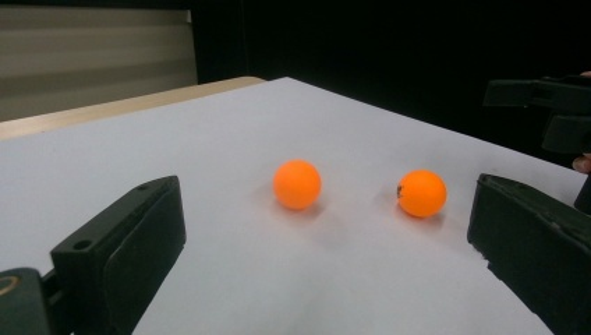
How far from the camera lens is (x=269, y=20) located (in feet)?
3.744

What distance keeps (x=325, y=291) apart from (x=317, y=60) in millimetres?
947

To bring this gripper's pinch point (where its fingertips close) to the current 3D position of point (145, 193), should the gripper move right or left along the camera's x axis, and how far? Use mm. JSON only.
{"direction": "left", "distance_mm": 47}

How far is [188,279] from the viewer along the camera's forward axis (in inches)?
7.31

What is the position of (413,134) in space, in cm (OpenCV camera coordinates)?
(16.4, -4.6, 42.0)

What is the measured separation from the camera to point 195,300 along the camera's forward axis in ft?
0.572

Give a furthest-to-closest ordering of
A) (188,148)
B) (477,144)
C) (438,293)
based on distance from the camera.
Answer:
(477,144)
(188,148)
(438,293)

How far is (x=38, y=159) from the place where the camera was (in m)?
0.273

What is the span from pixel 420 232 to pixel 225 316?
0.542 ft

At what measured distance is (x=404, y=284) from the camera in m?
0.202

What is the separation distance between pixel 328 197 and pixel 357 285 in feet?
0.305

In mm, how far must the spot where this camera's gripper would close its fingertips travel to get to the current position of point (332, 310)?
102

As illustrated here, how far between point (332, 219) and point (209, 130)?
196 mm

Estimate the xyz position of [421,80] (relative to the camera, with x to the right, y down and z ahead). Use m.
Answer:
(0.329, -0.229, 0.788)

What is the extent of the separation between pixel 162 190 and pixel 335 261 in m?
0.159

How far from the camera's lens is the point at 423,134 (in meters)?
0.424

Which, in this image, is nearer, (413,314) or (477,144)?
(413,314)

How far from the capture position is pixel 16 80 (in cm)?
111.2

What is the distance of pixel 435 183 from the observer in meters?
0.245

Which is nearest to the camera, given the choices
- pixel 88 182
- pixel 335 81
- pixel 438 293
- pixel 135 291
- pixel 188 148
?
pixel 135 291

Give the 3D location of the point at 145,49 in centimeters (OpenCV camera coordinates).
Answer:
(-71.7, -56.4, 143.7)

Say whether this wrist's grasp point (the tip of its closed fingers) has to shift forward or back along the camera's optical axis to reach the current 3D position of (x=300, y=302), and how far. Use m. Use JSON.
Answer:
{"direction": "forward", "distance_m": 0.068}

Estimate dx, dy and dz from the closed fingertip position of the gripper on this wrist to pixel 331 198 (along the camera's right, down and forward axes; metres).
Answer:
(0.022, 0.021, 0.160)

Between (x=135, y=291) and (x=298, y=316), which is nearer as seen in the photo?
(x=135, y=291)

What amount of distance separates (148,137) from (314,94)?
11.31 inches

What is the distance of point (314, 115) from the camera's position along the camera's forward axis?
0.440m
